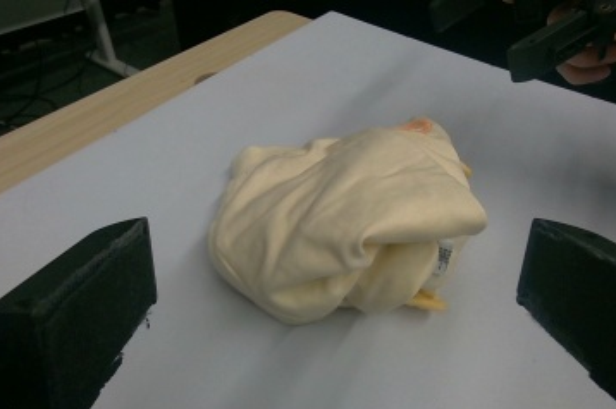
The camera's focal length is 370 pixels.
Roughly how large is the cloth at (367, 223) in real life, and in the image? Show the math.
Physical size ≈ 14.9 cm
Edge pixels: (208, 252), (479, 204)
Size in the image = √((479 - 208)² + (252 - 204)²) = 275 px
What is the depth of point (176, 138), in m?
0.340
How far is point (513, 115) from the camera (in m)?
0.415
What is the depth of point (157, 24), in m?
1.983
